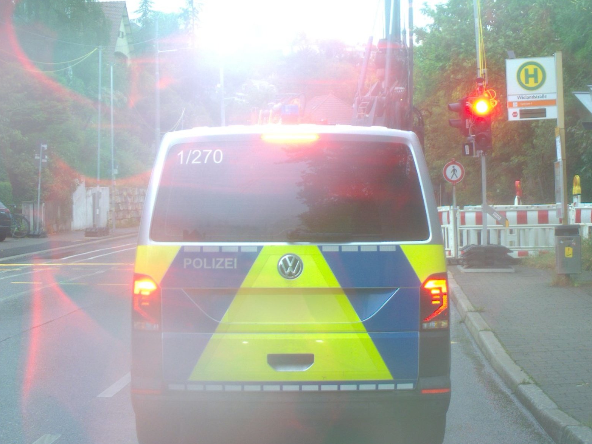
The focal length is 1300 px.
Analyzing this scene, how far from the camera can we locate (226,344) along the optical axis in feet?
22.9

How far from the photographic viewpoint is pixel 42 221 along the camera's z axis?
40709 mm

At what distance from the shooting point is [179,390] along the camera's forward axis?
7011 millimetres

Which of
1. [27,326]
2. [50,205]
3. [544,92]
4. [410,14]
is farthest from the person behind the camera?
[410,14]

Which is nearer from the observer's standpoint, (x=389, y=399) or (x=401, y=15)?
(x=389, y=399)

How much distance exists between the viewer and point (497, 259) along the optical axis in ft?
72.8

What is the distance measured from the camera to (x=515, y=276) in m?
21.4

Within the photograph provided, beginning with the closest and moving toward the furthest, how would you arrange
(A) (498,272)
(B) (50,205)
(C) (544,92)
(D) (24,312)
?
(D) (24,312)
(C) (544,92)
(A) (498,272)
(B) (50,205)

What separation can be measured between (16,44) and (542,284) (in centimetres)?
3274

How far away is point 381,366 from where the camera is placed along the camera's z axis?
6991 mm

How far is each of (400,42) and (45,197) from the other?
65.2ft

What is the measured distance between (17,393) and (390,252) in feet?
14.2

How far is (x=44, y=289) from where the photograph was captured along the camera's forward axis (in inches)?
789

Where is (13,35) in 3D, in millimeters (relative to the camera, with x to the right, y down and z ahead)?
(-10609, -6944, 48595)

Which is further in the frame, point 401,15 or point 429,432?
point 401,15

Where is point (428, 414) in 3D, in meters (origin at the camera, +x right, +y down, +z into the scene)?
(0.71, 1.03, 6.97)

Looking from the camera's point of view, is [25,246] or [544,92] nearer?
[544,92]

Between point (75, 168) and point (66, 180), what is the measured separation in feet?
2.98

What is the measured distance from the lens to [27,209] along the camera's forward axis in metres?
42.8

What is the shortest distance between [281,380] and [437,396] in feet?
2.77

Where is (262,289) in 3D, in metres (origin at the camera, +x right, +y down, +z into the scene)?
(-0.18, 0.36, 7.00)

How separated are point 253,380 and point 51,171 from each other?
1354 inches

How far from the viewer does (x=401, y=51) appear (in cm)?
5690
